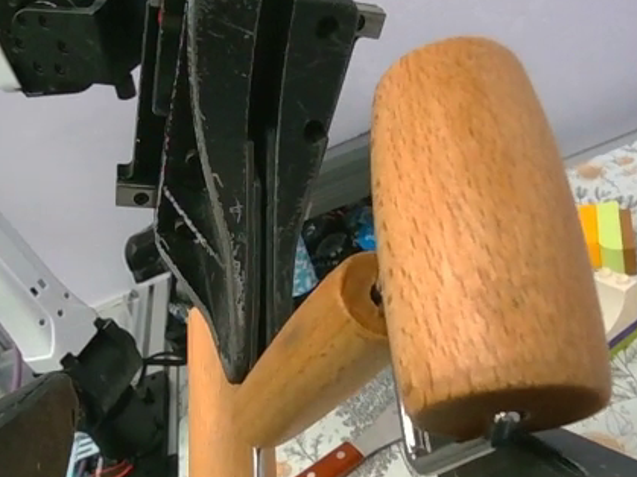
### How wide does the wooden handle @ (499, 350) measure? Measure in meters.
approx. 0.027 meters

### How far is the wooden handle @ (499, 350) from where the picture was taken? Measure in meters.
approx. 0.080 meters

